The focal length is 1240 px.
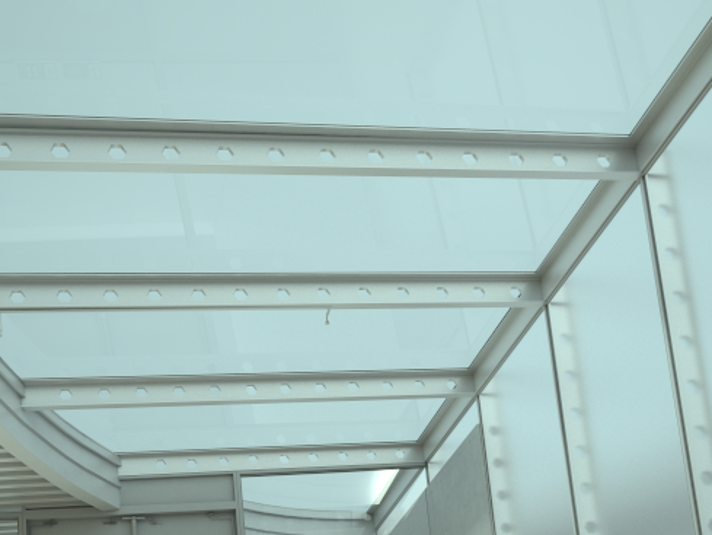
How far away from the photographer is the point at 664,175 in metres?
8.06

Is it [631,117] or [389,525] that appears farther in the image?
[389,525]

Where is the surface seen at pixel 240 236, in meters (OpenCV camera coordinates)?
(-0.76, -0.17, 8.80)

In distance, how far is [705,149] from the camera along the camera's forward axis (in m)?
7.58

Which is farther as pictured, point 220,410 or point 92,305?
point 220,410

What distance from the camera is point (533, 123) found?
812cm

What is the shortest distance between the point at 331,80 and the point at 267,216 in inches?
54.2

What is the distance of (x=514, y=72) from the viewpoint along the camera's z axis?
7656 millimetres

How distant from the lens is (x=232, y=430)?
1183cm

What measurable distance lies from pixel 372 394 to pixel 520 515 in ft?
5.88

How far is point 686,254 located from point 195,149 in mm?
2920

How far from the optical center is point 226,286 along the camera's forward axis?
9251mm

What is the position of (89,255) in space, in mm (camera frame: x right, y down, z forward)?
(-1755, -41, 8764)

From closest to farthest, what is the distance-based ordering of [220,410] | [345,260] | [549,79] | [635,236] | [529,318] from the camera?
[549,79] < [635,236] < [345,260] < [529,318] < [220,410]

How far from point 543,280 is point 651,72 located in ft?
7.67

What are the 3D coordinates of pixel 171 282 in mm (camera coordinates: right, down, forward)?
(-1288, 125, 9167)

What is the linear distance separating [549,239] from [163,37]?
3.48 metres

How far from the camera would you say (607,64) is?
771cm

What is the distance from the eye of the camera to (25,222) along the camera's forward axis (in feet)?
27.3

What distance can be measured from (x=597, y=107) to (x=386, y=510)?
551cm

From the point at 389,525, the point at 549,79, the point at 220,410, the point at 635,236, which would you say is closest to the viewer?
the point at 549,79

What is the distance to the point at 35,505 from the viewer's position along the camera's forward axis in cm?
1156

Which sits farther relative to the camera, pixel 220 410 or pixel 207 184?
pixel 220 410
